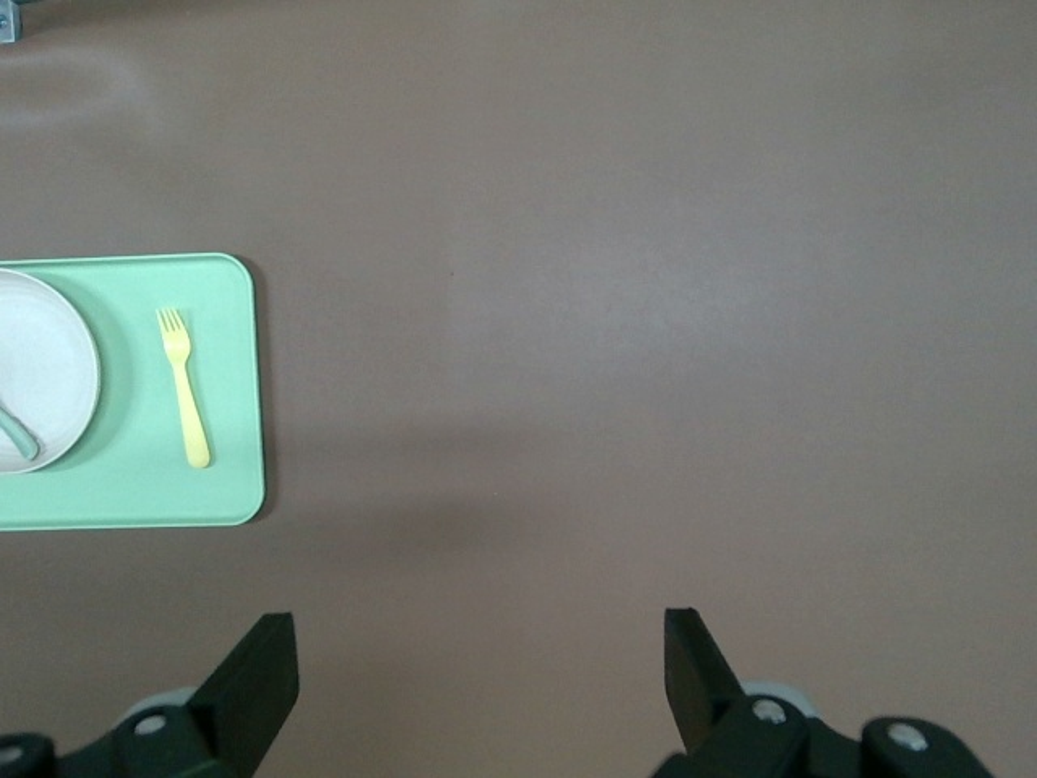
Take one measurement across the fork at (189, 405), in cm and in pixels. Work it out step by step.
Actual size ≈ 15.9 cm
Edge pixels: (169, 309), (203, 467)
Apparent size = sqrt((203 - 169)^2 + (467 - 309)^2) = 162 px
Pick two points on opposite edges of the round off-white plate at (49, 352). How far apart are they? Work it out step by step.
Actual size ≈ 17.2 cm
Edge pixels: (50, 287), (50, 464)
Apparent size = 464 - 287 = 177 px
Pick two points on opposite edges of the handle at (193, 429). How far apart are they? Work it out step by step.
Actual size ≈ 10.3 cm
Edge pixels: (180, 364), (201, 468)
Apparent size = sqrt((201 - 180)^2 + (468 - 364)^2) = 106 px
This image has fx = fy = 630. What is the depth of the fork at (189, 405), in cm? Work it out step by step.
Distance = focal length * actual size / apparent size = 630 * 15.9 / 162 = 61.8 cm
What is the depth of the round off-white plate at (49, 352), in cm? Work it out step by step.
Distance = focal length * actual size / apparent size = 630 * 17.2 / 177 = 61.2 cm
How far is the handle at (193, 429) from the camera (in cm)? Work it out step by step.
Distance = focal length * actual size / apparent size = 630 * 10.3 / 106 = 61.2 cm
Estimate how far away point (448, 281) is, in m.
0.60
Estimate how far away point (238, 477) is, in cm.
61.6
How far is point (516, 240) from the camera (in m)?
0.60
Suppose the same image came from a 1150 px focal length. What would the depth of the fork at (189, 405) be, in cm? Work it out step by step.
Distance = focal length * actual size / apparent size = 1150 * 15.9 / 162 = 112.9 cm
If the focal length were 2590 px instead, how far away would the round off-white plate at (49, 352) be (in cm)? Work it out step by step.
Distance = focal length * actual size / apparent size = 2590 * 17.2 / 177 = 251.7 cm
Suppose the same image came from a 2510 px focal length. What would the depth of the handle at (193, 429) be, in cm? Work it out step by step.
Distance = focal length * actual size / apparent size = 2510 * 10.3 / 106 = 243.9 cm
